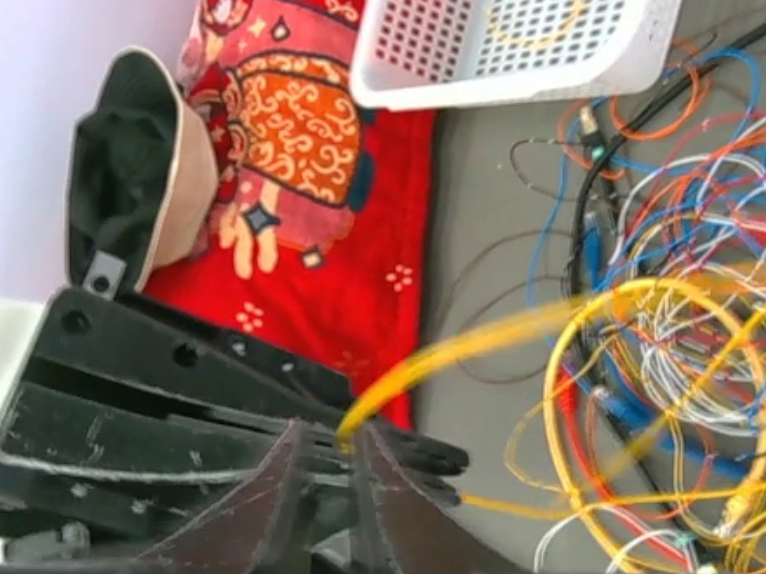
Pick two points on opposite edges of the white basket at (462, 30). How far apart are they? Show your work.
Actual size ≈ 24.6 cm
Opposite edges: (364, 13), (676, 13)
Size in the image = 676 - 364 = 312 px
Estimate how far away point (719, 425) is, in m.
0.410
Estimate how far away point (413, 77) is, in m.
0.595
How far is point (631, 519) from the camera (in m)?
0.441
